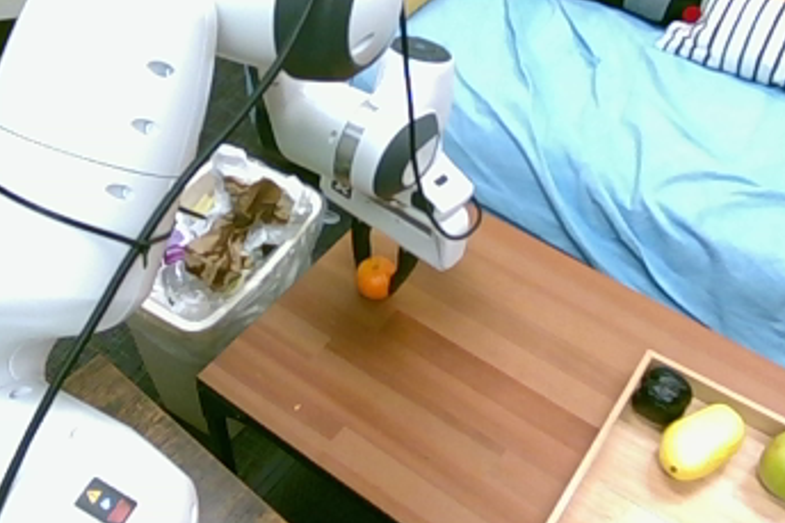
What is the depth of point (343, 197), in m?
1.12
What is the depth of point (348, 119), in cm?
90.2
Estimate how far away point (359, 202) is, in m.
1.10
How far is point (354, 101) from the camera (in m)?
0.91
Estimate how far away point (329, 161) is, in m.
0.92
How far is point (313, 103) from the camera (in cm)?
91.5
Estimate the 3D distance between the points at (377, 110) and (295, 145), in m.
0.09
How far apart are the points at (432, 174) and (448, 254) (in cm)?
9.4
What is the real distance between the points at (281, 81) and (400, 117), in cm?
13.1
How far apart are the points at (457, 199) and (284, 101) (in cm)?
24.5
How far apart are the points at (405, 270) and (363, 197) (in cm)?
10.5
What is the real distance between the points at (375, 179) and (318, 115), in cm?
8.7
